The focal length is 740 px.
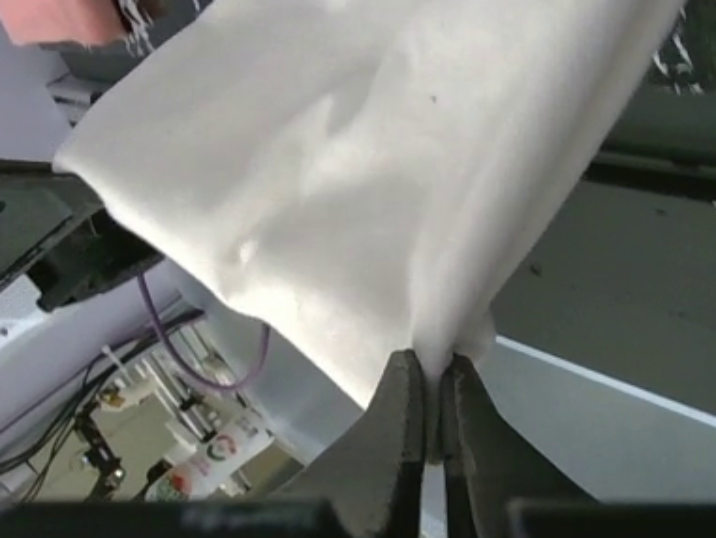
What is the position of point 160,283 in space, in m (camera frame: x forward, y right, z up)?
(0.929, -0.237, -0.017)

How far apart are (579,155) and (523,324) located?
0.871 feet

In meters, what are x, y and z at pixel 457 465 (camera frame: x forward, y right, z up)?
(0.088, 0.012, -0.024)

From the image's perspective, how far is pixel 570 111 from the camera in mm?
141

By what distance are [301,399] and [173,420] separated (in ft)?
2.19

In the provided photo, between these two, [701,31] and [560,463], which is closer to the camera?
[701,31]

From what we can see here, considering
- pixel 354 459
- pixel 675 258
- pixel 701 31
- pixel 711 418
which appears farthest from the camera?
pixel 711 418

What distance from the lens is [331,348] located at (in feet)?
0.57

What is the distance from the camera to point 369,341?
0.542 feet

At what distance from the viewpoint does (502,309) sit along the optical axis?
1.339 feet

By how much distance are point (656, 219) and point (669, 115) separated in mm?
46

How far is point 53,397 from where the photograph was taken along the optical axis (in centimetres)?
86.8

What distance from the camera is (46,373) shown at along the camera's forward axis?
849 mm

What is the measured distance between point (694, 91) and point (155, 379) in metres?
1.30

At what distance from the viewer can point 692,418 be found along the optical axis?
0.34 meters

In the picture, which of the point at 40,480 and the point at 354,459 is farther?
the point at 40,480

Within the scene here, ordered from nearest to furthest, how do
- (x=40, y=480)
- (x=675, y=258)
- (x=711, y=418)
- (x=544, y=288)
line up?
(x=675, y=258) < (x=711, y=418) < (x=544, y=288) < (x=40, y=480)

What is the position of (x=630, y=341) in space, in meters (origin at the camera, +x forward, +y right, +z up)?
(0.338, 0.130, -0.034)

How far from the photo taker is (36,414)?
0.86 metres

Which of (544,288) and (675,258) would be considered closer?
(675,258)

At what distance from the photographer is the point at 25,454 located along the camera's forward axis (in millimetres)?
840

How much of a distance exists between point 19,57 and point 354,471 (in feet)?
2.65

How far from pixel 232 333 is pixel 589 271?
64.2 centimetres
